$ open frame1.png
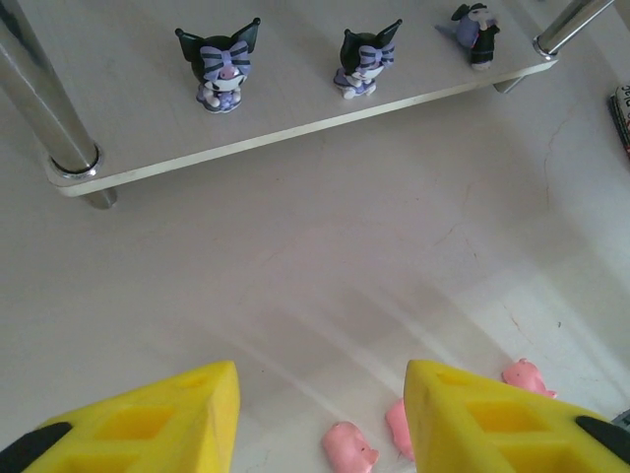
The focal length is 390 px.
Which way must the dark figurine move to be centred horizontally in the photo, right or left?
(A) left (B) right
(B) right
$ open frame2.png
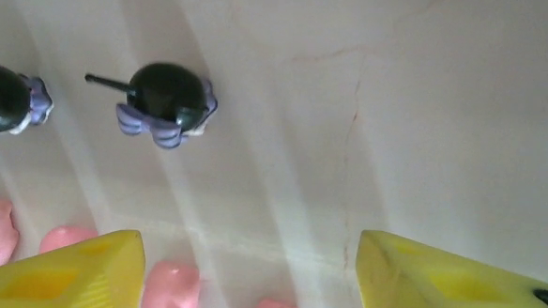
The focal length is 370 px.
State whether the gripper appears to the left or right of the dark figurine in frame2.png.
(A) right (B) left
(A) right
